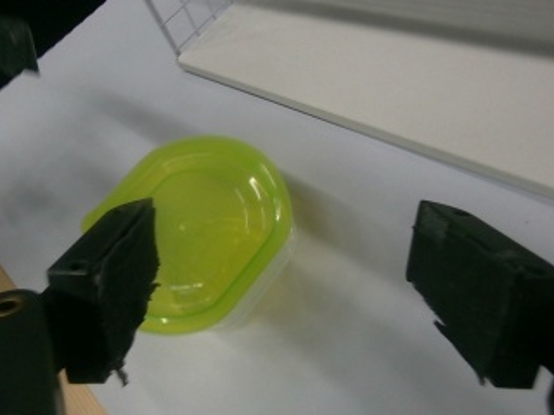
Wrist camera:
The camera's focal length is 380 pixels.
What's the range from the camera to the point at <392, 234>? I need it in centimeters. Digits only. 21.6
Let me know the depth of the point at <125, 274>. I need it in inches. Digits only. 3.0
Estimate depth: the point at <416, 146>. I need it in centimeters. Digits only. 23.1
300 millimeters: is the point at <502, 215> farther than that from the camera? no
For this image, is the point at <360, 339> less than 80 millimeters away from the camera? no
